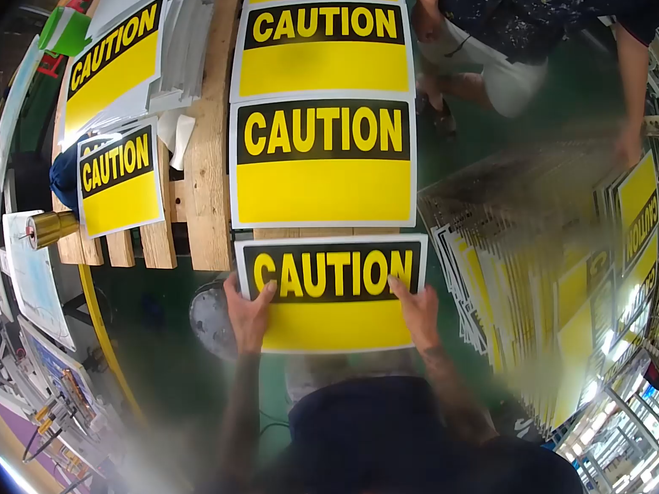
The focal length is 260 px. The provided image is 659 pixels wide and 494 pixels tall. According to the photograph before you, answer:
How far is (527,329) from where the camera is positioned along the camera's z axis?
20.52 inches

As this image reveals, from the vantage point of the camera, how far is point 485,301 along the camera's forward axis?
75.6cm

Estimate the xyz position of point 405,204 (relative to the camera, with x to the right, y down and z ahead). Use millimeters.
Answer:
(140, -80, 463)

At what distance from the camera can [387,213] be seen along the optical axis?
0.47m

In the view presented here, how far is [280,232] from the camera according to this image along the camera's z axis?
1.700 ft

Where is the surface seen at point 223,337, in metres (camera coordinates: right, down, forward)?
(-0.342, 0.287, 0.752)

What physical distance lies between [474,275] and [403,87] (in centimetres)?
62.5

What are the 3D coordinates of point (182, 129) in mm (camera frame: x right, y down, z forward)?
(-324, -257, 464)

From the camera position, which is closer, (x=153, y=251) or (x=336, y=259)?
(x=336, y=259)

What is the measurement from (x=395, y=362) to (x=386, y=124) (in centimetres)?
51.4

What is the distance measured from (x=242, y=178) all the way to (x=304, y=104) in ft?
0.59

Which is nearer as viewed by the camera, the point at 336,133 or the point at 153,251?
the point at 336,133

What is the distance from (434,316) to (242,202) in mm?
421

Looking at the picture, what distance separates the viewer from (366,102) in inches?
16.48

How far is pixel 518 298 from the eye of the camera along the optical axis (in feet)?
1.73

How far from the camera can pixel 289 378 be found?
0.60 metres

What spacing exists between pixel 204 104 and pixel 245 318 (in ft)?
1.48

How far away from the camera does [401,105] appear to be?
420 mm

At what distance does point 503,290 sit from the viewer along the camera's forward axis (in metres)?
0.59

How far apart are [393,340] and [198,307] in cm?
59.4
